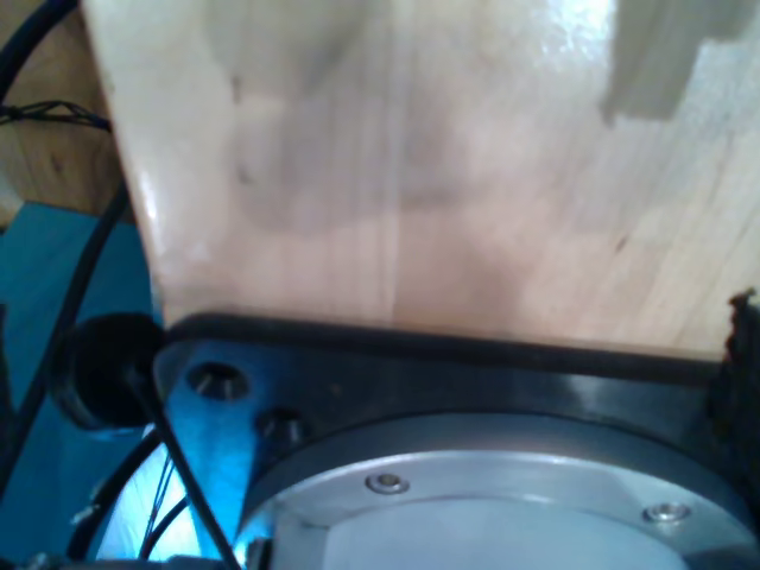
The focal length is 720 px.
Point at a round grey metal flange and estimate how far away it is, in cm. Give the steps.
Position in the image: (542, 472)
Endpoints: (250, 490), (733, 492)
Span in the image = √((733 - 250)² + (492 - 490)²) = 483 px
True span ≈ 9.5 cm
Depth = focal length · true span / span in the image = 720 · 9.5 / 483 = 14.2 cm
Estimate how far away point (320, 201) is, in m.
0.113
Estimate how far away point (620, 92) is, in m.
0.096
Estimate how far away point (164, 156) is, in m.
0.110
